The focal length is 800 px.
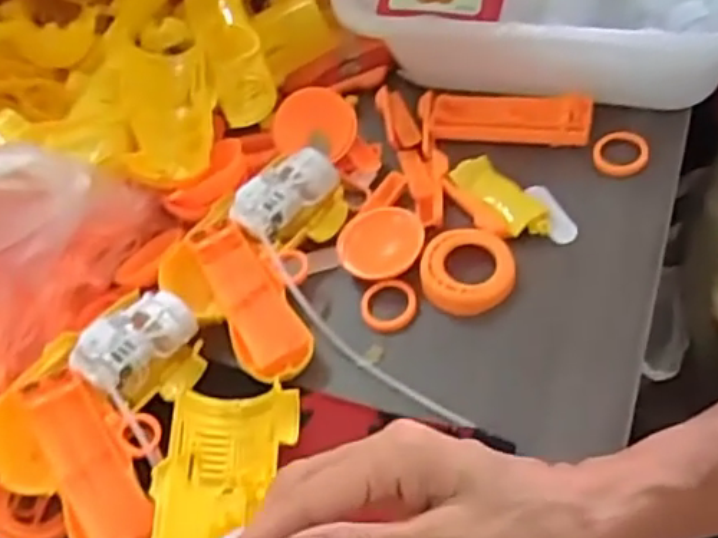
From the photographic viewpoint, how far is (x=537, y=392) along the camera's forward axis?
0.45 m

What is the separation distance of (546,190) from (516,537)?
303mm

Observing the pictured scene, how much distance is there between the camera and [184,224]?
0.56m

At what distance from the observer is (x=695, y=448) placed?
31.8 cm

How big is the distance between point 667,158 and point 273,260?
0.27 meters

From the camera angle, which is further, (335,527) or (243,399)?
(243,399)

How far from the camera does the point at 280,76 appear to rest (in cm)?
61.4

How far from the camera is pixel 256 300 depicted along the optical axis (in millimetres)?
507

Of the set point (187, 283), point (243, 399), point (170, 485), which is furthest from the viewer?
point (187, 283)

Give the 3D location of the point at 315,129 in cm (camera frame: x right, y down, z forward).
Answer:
(-3.0, -9.7, 55.7)

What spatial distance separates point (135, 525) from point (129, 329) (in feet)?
0.37

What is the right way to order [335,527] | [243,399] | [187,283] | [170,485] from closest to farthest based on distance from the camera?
[335,527], [170,485], [243,399], [187,283]

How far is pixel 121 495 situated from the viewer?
0.45 metres

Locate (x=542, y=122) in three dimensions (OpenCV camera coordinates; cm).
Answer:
(12.7, -10.2, 55.0)

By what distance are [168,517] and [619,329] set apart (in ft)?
0.90

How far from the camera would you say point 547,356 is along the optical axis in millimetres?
470

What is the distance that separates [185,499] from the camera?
1.435ft

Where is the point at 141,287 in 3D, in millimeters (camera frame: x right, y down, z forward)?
(-143, 12, 536)

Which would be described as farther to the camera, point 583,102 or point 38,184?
point 583,102

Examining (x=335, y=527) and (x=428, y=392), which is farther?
(x=428, y=392)

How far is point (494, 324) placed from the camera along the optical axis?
0.49 m

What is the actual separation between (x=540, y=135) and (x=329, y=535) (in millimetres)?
356

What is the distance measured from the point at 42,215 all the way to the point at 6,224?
0.03 meters
